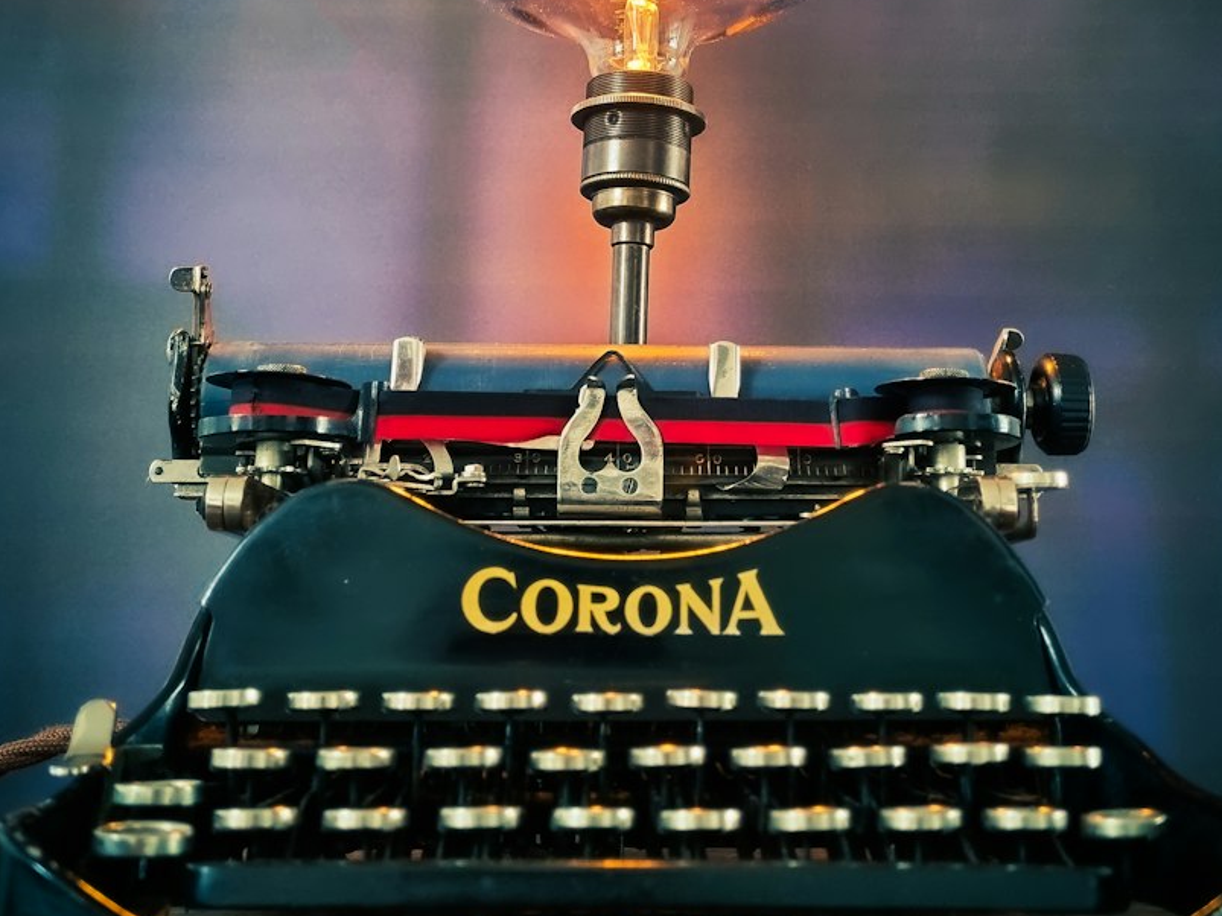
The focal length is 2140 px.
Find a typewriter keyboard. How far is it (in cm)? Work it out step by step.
Location: (627, 791)
Endpoints: (108, 791), (1163, 816)
Apparent size = sqrt((1163 - 108)^2 + (816 - 791)^2) = 1055 px
True size ≈ 21.6 cm
Distance = focal length * true size / apparent size = 2140 * 21.6 / 1055 = 43.8 cm
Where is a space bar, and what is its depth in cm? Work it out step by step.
Location: (642, 883)
Endpoints: (187, 883), (1105, 892)
Apparent size = sqrt((1105 - 187)^2 + (892 - 883)^2) = 918 px
True size ≈ 17.7 cm
Distance = focal length * true size / apparent size = 2140 * 17.7 / 918 = 41.3 cm
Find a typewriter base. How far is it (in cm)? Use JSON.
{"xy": [626, 893], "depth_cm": 41.3}
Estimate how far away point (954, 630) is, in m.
0.462
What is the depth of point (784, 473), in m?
0.561
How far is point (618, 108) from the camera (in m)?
0.636
